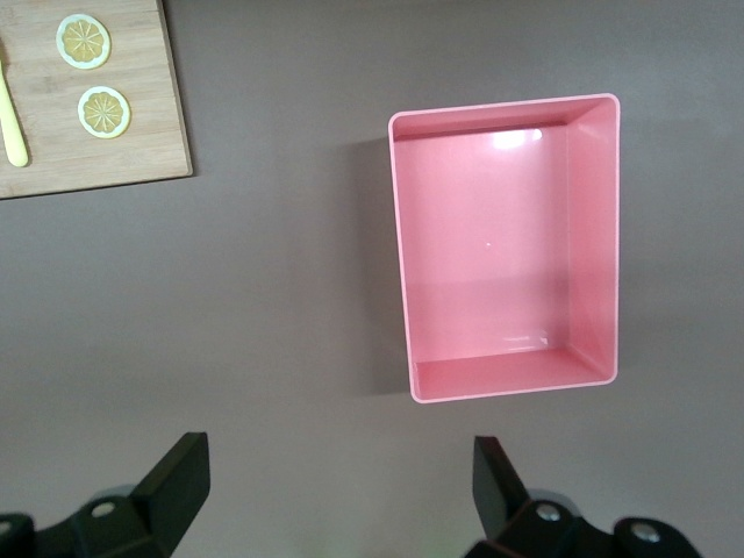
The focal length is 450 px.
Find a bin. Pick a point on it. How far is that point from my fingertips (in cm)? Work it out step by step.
Where the fingertips would meet: pixel (345, 444), depth ≈ 16.4 cm
Bin: pixel (401, 256), depth ≈ 51.0 cm
Forward = object depth - fingertip depth = 51.0 - 16.4 = 34.6 cm
Right of the fingertips ≈ 4.1 cm
Down from the fingertips ≈ -8.7 cm
Total distance = √(forward² + right² + down²) = √(34.6² + 4.1² + (-8.7)²) = 35.9 cm
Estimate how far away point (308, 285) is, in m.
0.590
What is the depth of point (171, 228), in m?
0.571
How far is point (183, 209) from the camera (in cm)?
56.8
